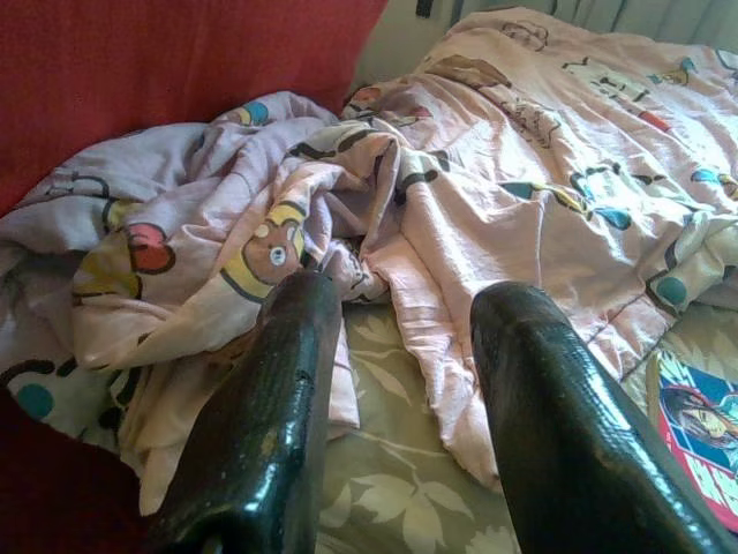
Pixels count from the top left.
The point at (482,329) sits 9.6 centimetres from the camera.
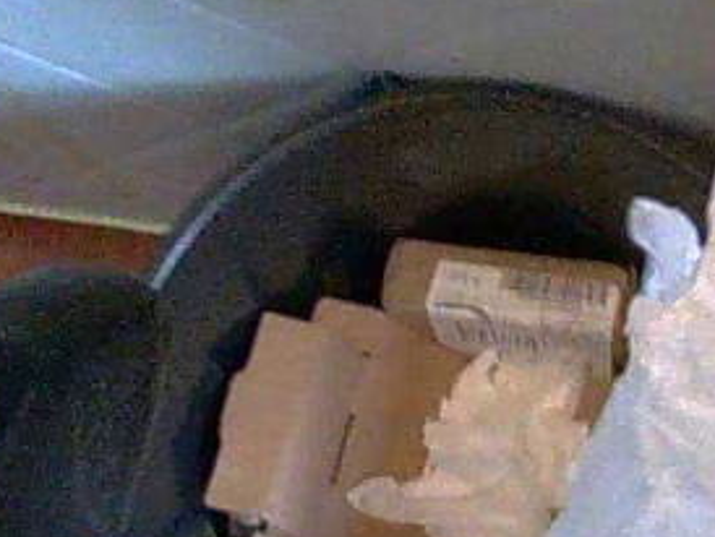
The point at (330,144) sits 40.4 centimetres from the camera.
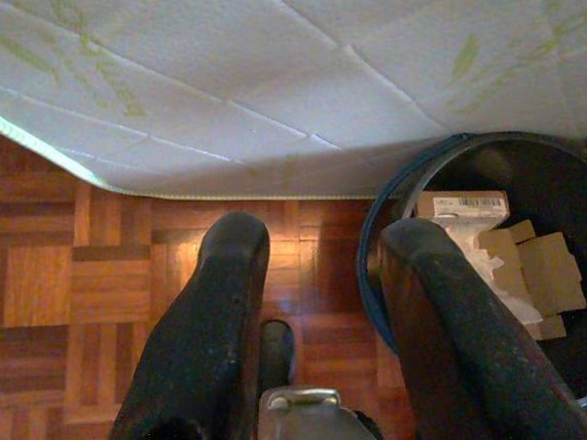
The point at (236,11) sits 18.6 centimetres from the camera.
